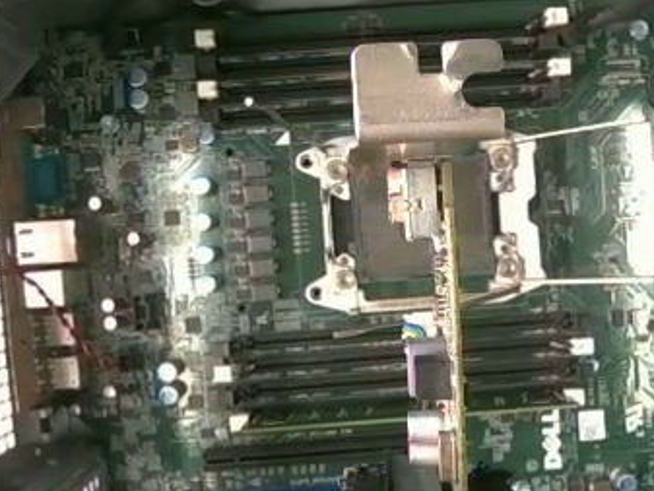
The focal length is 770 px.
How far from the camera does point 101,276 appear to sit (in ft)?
1.09

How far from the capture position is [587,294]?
0.32 metres

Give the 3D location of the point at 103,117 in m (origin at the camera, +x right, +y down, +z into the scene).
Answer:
(-0.093, -0.054, 0.331)

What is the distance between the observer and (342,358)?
32.5 centimetres

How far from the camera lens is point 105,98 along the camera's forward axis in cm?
33.3

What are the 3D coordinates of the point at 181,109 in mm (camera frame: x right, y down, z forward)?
(-60, -57, 327)

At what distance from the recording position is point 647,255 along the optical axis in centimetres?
27.4

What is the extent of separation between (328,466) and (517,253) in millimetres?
122

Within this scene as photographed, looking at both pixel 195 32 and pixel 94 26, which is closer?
pixel 195 32

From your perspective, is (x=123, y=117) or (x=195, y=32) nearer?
(x=195, y=32)

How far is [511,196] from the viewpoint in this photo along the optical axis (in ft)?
1.03

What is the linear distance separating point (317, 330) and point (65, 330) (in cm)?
10.2

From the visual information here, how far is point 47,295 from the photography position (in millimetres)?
307

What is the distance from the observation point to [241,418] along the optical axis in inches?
12.23

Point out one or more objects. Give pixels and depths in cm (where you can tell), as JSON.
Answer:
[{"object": "gpu", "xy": [453, 340]}, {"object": "CPU socket", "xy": [371, 239], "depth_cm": 32.4}]

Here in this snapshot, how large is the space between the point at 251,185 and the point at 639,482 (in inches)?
8.33

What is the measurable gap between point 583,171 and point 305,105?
0.12 metres
